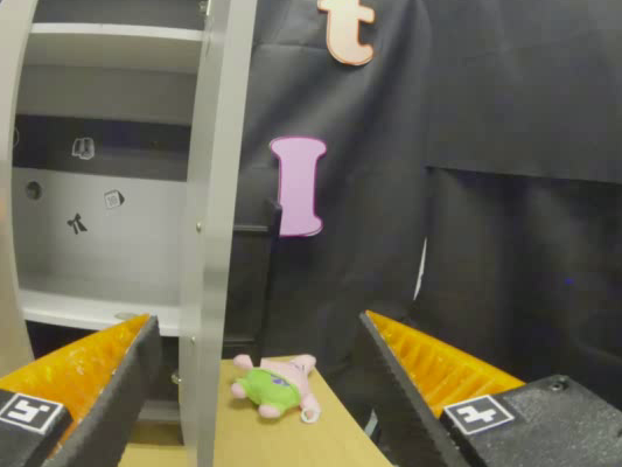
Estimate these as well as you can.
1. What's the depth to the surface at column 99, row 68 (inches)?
The surface at column 99, row 68 sits about 16.7 inches away.
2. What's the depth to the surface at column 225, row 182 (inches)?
The surface at column 225, row 182 sits about 5.9 inches away.
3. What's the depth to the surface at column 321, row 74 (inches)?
The surface at column 321, row 74 sits about 25.5 inches away.
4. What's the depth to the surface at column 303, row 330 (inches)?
The surface at column 303, row 330 sits about 32.4 inches away.
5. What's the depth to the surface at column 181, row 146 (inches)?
The surface at column 181, row 146 sits about 20.4 inches away.
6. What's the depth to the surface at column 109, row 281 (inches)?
The surface at column 109, row 281 sits about 21.1 inches away.
